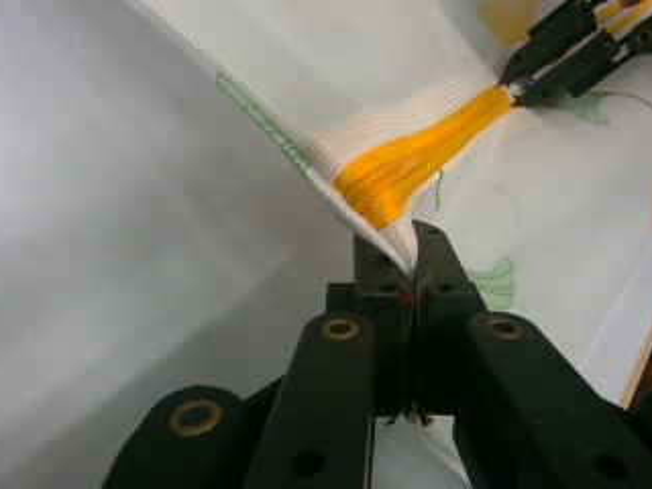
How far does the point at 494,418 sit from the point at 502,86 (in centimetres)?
20.0

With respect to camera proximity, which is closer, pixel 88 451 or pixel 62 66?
pixel 88 451

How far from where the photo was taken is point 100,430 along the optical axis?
0.353 ft

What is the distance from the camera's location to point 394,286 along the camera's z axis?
0.281ft

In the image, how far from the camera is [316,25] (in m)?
0.18

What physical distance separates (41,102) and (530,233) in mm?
181

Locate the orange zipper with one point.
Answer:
(422, 153)

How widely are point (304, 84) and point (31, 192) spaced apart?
9.3 cm

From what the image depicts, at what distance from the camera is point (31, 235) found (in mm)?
118

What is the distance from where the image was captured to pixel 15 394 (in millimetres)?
105

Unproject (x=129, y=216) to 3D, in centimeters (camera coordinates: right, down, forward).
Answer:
(-5.5, -0.8, 12.9)

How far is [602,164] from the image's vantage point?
21.6 cm

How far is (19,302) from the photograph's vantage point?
0.11 m

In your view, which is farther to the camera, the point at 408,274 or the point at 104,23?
the point at 104,23

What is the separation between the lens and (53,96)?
0.443ft

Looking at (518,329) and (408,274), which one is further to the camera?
(408,274)

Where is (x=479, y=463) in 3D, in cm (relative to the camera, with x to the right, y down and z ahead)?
(2.4, 3.4, 6.7)

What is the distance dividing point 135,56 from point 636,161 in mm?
242
